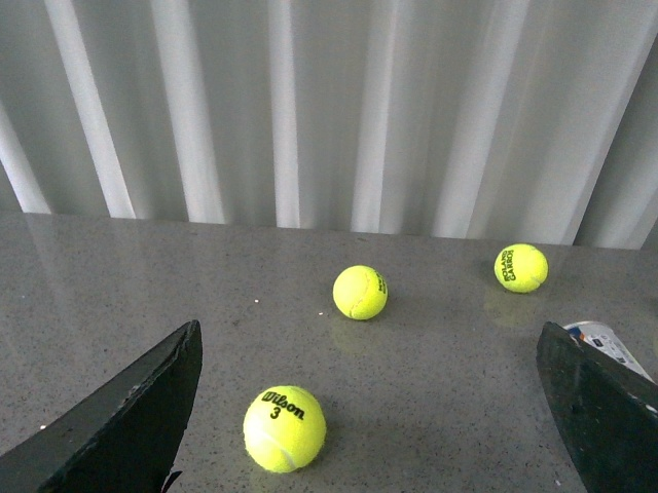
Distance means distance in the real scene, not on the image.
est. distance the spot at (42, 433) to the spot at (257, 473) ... 32.6 cm
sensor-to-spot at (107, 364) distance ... 44.2 cm
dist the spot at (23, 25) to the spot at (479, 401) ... 77.9 cm
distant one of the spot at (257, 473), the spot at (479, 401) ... the spot at (479, 401)
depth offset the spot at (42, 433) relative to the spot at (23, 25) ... -51.9 cm
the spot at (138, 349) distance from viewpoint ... 46.2 cm
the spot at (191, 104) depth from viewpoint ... 61.2 cm
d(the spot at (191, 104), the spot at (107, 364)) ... 38.5 cm
